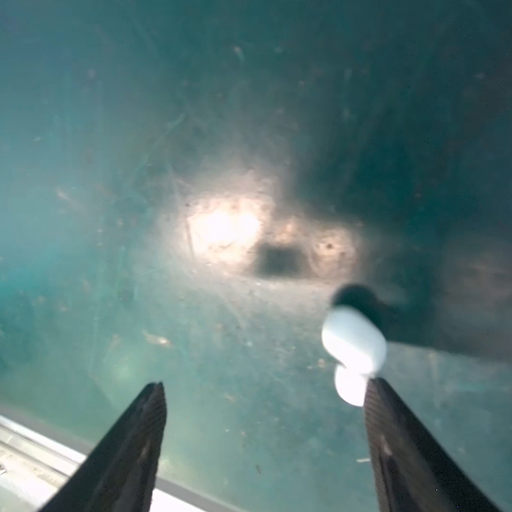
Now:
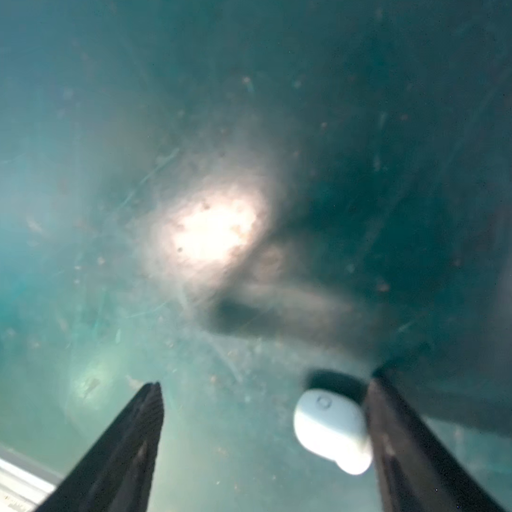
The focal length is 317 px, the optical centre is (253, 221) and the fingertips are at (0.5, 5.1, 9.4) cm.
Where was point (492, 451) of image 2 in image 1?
[462, 372]
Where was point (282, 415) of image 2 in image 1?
[281, 356]
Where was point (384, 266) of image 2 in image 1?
[359, 204]
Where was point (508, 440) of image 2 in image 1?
[475, 359]
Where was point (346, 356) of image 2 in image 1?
[333, 292]
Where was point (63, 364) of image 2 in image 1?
[88, 325]
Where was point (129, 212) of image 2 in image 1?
[143, 175]
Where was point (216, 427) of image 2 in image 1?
[224, 374]
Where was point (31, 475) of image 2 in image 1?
[59, 444]
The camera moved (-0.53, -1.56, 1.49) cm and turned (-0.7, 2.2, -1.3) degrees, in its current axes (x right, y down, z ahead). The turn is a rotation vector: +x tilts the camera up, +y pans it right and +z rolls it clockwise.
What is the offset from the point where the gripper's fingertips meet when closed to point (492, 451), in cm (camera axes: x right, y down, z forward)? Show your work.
Match in image 1: (462, 372)
Lens distortion: small
Without the rotation = (462, 372) rotated by (0.7, -2.2, 1.3) degrees = (441, 368)
Disparity in y = 368 − 451 = -83 px
Pixels from centre = 368 − 221 = 147 px
Depth = (focal length × move down − pixels from centre × move ahead) / disparity = (317 × (-1.56) − 147 × 1.49) / (-83) = (-494.52 − 219.03) / (-83) = -713.55 / (-83) = 8.6 cm
Right of the camera ≈ 6.5 cm
Down from the camera ≈ 5.9 cm
Offset = (right, down, depth) − fingertips = (6.5, 5.9, 8.6) − (0.5, 5.1, 9.4) = (6.0, 0.8, -0.8) cm
Would the fingertips close on that exact spot? no
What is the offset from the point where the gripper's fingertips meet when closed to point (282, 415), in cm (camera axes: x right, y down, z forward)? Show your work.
Match in image 1: (281, 356)
Lens distortion: small
Without the rotation = (281, 356) rotated by (0.7, -2.2, 1.3) degrees = (266, 352)
Disparity in y = 352 − 415 = -63 px
Pixels from centre = 352 − 221 = 131 px
Depth = (focal length × move down − pixels from centre × move ahead) / disparity = (317 × (-1.56) − 131 × 1.49) / (-63) = (-494.52 − 195.19) / (-63) = -689.71 / (-63) = 10.9 cm
Right of the camera ≈ 1.0 cm
Down from the camera ≈ 6.2 cm
Offset = (right, down, depth) − fingertips = (1.0, 6.2, 10.9) − (0.5, 5.1, 9.4) = (0.5, 1.1, 1.5) cm
Would the fingertips close on that exact spot? maybe
